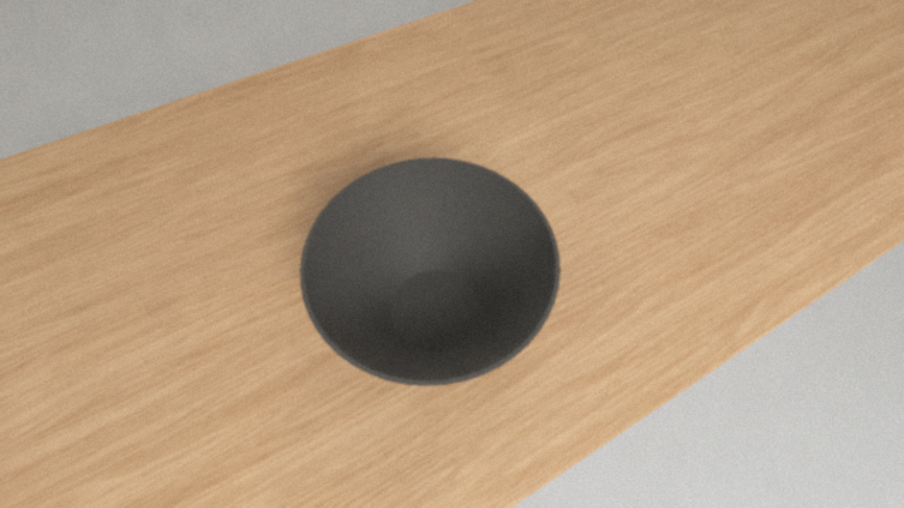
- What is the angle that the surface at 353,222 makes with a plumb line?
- 23°
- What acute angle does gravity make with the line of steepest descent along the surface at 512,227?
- 24°
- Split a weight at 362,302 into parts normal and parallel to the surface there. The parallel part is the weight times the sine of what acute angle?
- 59°
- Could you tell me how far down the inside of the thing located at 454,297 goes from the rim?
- 96 mm
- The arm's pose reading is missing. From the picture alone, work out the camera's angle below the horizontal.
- 60°
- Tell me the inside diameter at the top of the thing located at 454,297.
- 175 mm
